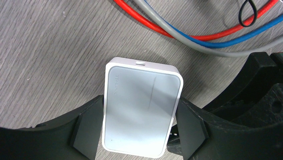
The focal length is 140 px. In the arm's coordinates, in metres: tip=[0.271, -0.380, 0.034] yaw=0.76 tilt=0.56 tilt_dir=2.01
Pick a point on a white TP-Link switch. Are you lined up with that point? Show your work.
White TP-Link switch: at (141, 107)
Where the gripper would land: (138, 97)
Error right in the image ≈ 0.001 m
Error up in the image ≈ -0.002 m
Image right, in the arm's axes = (cos(yaw), sin(yaw)) = (cos(0.76), sin(0.76)) = (0.725, 0.689)
Image up, in the arm's axes = (-sin(yaw), cos(yaw)) = (-0.689, 0.725)
Move = error right * image right + error up * image up = 0.001 * (0.725, 0.689) + (-0.002) * (-0.689, 0.725) = (0.002, -0.001) m
Target = tip + move = (0.271, -0.380) + (0.002, -0.001) = (0.273, -0.381) m
Length of the move = sqrt(0.002^2 + (-0.001)^2) = 0.002 m
Lined up (within 0.02 m)? 0.002 < 0.02, so yes
